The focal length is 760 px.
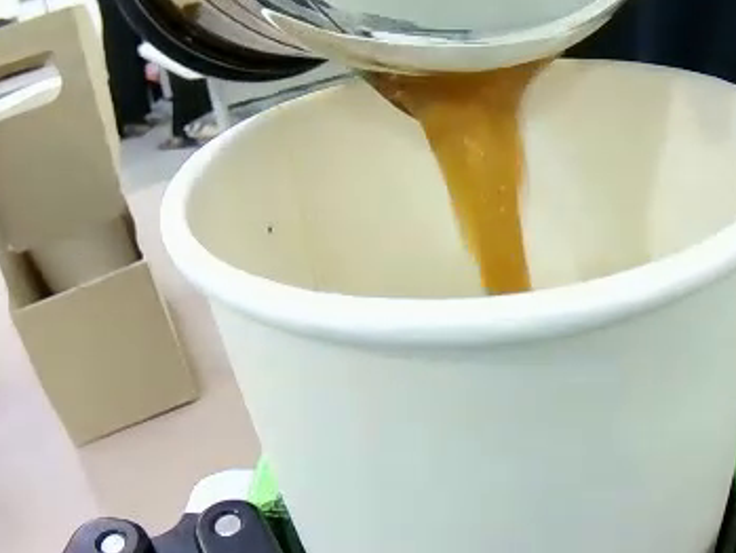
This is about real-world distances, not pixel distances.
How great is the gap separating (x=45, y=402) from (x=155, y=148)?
3681 mm

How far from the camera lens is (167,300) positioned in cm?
56.1

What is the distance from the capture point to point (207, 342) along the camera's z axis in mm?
499

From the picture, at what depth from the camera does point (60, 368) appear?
1.313 feet

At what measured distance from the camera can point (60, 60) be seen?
420 millimetres

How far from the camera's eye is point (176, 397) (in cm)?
43.8

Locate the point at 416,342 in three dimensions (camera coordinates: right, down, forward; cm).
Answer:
(0.4, 0.6, 6.5)

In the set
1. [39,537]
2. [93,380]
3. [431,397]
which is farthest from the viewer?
[93,380]

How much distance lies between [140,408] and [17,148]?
16.9 cm

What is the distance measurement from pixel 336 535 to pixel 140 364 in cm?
35.4

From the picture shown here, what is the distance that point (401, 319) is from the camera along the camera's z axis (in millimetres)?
65

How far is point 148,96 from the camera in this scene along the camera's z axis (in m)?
4.413

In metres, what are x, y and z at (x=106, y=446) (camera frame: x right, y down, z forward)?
(-0.150, 0.098, 0.417)

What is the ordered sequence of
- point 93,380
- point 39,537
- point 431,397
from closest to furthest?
1. point 431,397
2. point 39,537
3. point 93,380

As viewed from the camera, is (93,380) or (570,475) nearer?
(570,475)

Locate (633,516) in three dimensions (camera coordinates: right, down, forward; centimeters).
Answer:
(2.9, 2.7, 8.0)

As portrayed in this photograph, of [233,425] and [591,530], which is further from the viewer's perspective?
[233,425]

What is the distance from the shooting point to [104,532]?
3.95 inches

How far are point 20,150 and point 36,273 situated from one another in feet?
0.319

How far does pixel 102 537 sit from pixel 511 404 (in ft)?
0.211

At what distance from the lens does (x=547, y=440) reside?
71 millimetres
